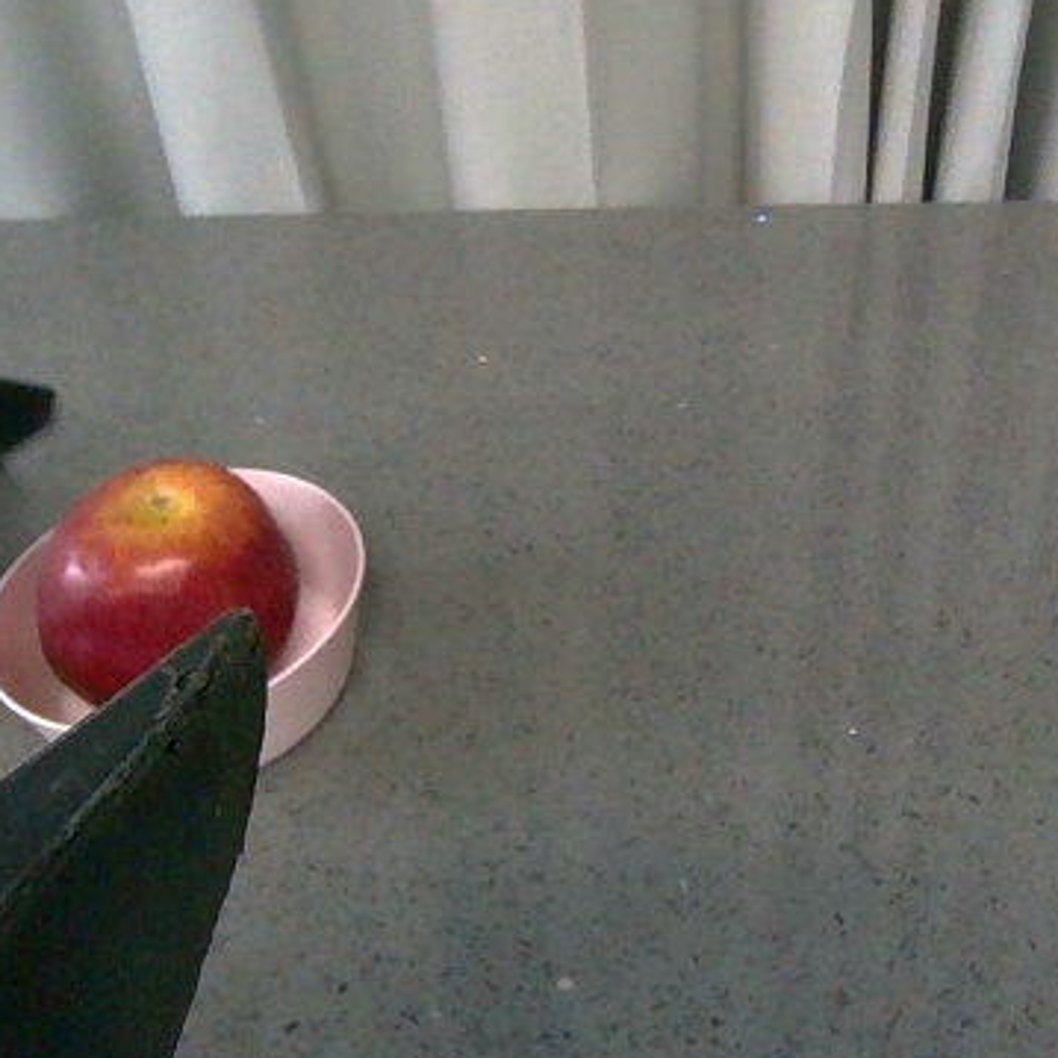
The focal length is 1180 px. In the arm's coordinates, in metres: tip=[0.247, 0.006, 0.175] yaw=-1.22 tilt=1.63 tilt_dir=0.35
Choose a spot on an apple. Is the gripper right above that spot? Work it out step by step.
Apple: at (172, 543)
Where the gripper would land: below the picture
Gap right in the picture ~ -0.159 m
Gap up in the picture ~ 0.214 m
Picture right, in the arm's axes = (cos(yaw), sin(yaw)) = (cos(-1.22), sin(-1.22)) = (0.344, -0.939)
Picture up, in the arm's axes = (-sin(yaw), cos(yaw)) = (0.939, 0.344)
Move = gap right * picture right + gap up * picture up = -0.159 * (0.344, -0.939) + 0.214 * (0.939, 0.344) = (0.146, 0.223) m
Target = tip + move = (0.247, 0.006) + (0.146, 0.223) = (0.393, 0.229) m
Distance to move = sqrt(0.146**2 + 0.223**2) = 0.267 m
Lined up (within 0.02 m)? 0.267 >= 0.02, so no
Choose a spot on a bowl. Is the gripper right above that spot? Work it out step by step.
Bowl: at (310, 670)
Where the gripper would land: below the picture
Gap right in the picture ~ -0.122 m
Gap up in the picture ~ 0.207 m
Picture right, in the arm's axes = (cos(yaw), sin(yaw)) = (cos(-1.22), sin(-1.22)) = (0.344, -0.939)
Picture up, in the arm's axes = (-sin(yaw), cos(yaw)) = (0.939, 0.344)
Move = gap right * picture right + gap up * picture up = -0.122 * (0.344, -0.939) + 0.207 * (0.939, 0.344) = (0.152, 0.186) m
Target = tip + move = (0.247, 0.006) + (0.152, 0.186) = (0.399, 0.192) m
Distance to move = sqrt(0.152**2 + 0.186**2) = 0.240 m
Lined up (within 0.02 m)? 0.240 >= 0.02, so no
